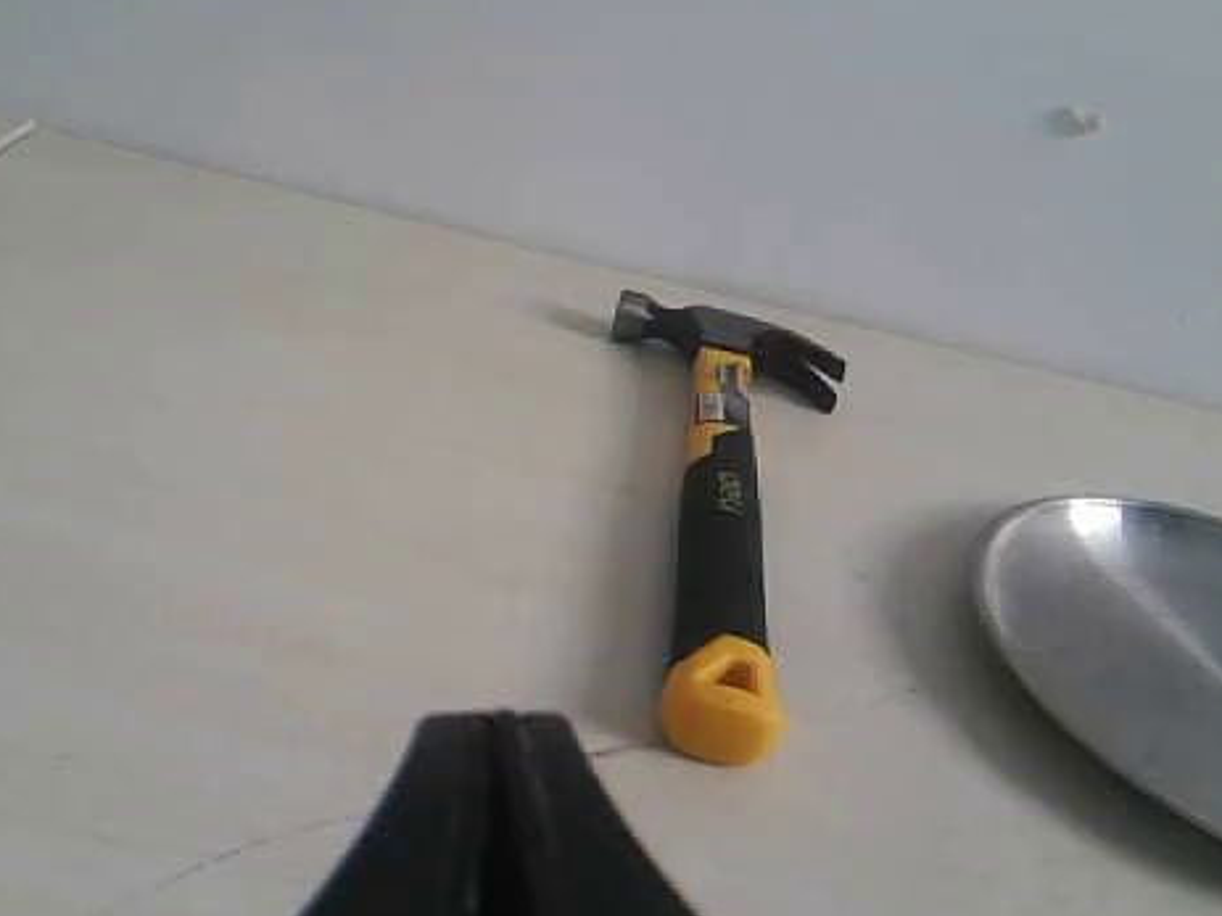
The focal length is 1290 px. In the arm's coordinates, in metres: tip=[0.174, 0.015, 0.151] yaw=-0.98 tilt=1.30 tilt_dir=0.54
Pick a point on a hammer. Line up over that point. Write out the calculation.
Hammer: at (716, 513)
Spot straight below the gripper: below the image
Error right in the image ~ 0.111 m
Error up in the image ~ 0.286 m
Image right, in the arm's axes = (cos(yaw), sin(yaw)) = (cos(-0.98), sin(-0.98)) = (0.557, -0.830)
Image up, in the arm's axes = (-sin(yaw), cos(yaw)) = (0.830, 0.557)
Move = error right * image right + error up * image up = 0.111 * (0.557, -0.830) + 0.286 * (0.830, 0.557) = (0.299, 0.067) m
New position = tip + move = (0.174, 0.015) + (0.299, 0.067) = (0.473, 0.082) m
Distance to move = sqrt(0.299**2 + 0.067**2) = 0.306 m
Lined up before moving (within 0.02 m)? 0.306 >= 0.02, so no
